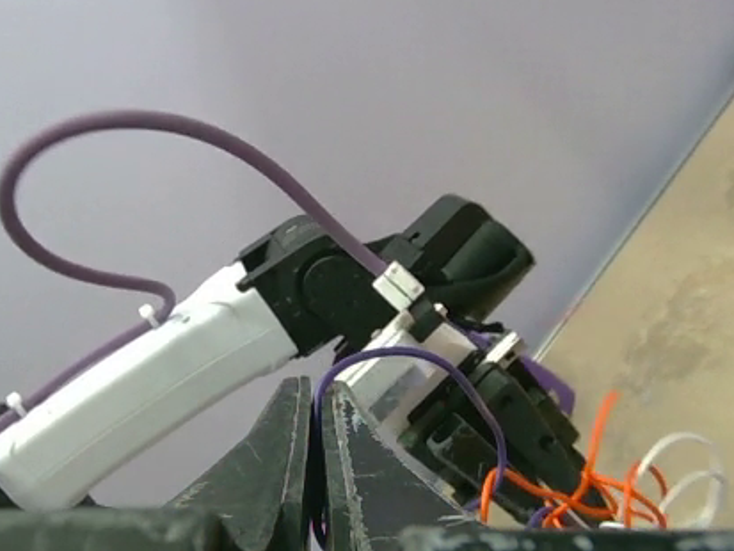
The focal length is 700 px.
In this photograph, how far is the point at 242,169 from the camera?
2.328ft

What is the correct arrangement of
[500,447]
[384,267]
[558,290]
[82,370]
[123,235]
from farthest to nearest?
[558,290]
[123,235]
[82,370]
[384,267]
[500,447]

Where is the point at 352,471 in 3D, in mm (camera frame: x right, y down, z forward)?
(-2, 26, 92)

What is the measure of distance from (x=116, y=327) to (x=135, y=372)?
0.34 metres

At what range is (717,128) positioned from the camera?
805 millimetres

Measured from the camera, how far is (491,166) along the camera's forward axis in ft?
2.63

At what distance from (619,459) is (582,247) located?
0.31 metres

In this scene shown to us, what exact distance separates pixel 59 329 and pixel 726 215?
0.67 m

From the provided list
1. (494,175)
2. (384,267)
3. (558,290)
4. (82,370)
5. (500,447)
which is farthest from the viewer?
(558,290)

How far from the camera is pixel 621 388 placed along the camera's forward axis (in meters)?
0.67

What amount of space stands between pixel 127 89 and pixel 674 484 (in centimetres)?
59.4

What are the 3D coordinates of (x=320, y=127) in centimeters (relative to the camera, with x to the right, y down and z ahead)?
(-4.9, -15.3, 73.0)

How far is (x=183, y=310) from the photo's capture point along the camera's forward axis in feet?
1.28

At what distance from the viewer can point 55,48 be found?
0.64 metres

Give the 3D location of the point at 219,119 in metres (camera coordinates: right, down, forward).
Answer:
(-0.147, -0.154, 0.696)

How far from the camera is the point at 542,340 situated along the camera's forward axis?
0.85 meters

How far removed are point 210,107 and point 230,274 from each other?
0.34 meters

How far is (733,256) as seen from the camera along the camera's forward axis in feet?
2.19

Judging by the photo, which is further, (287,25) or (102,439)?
(287,25)

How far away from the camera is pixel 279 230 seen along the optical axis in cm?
41.6

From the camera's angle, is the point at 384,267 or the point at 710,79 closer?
the point at 384,267

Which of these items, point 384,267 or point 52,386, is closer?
point 384,267

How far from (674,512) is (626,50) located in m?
0.53
